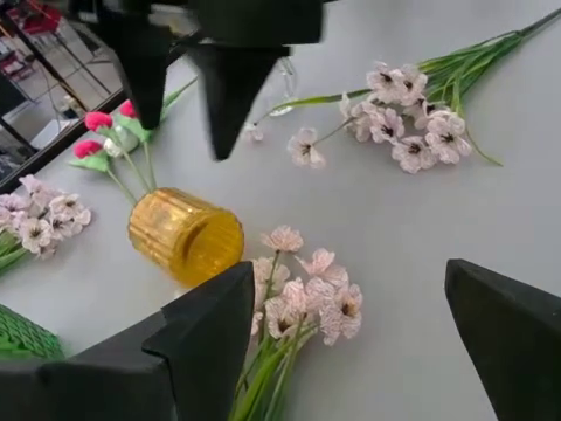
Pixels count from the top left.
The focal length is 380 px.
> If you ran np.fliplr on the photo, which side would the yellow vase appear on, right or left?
Right.
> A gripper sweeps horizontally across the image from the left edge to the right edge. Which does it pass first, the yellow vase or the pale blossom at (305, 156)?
The yellow vase.
